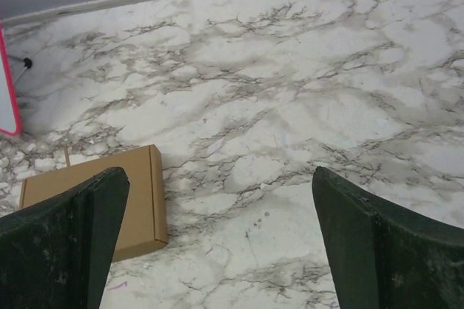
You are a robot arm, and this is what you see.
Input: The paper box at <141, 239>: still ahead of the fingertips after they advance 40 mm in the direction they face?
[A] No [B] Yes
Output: B
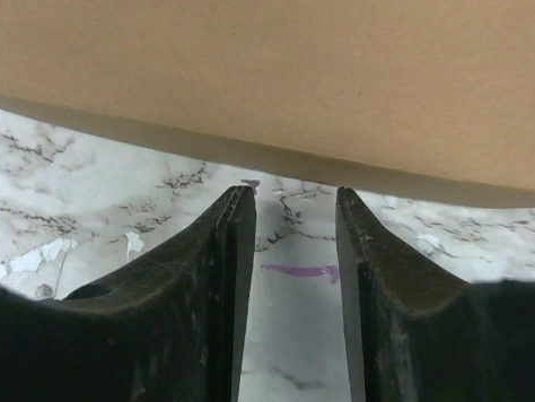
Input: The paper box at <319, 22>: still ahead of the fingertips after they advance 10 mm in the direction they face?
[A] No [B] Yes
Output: B
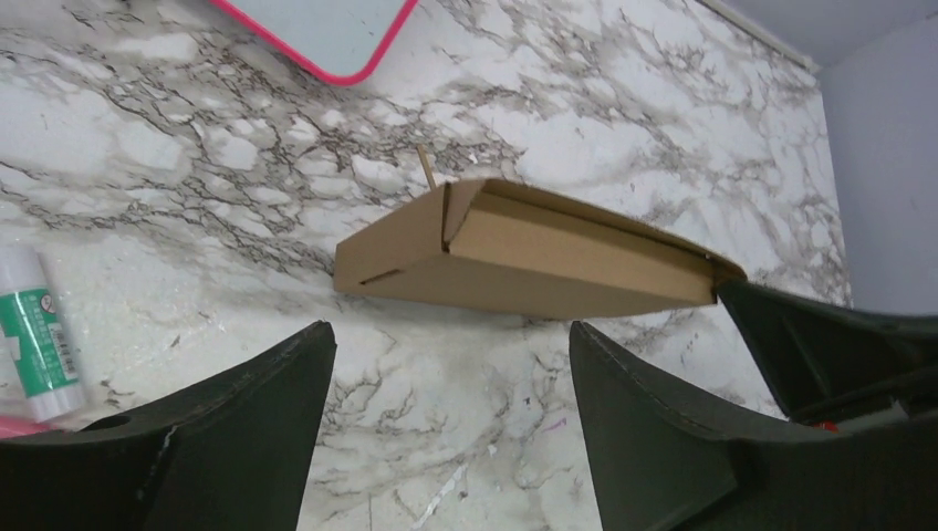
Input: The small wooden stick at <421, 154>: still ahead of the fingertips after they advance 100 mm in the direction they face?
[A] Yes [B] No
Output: A
